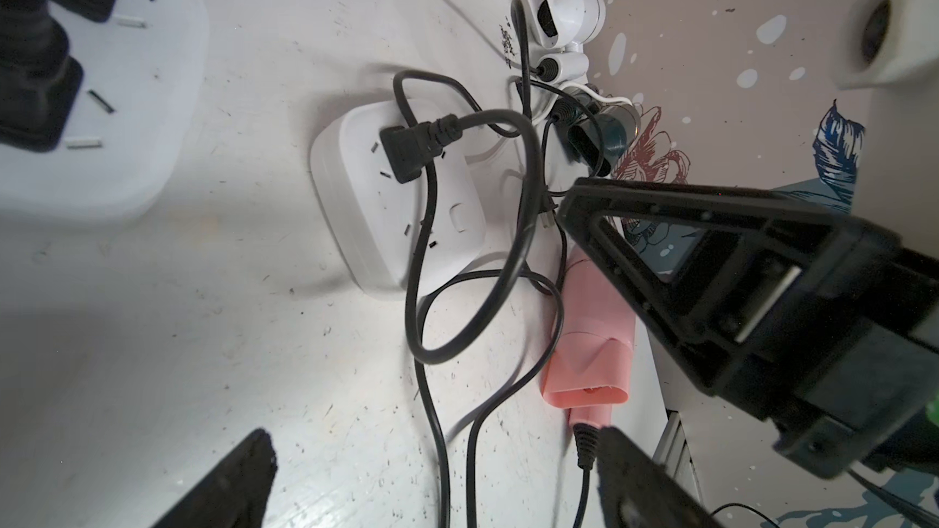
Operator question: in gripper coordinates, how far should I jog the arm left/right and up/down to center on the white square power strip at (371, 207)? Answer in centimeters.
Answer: 2.9 to the left, 2.1 up
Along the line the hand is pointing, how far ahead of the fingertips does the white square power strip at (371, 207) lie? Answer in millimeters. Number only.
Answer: 99
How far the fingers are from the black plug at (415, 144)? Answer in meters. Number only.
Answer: 0.131
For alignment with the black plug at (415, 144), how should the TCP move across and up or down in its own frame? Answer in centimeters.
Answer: 0.9 to the left, 4.4 up
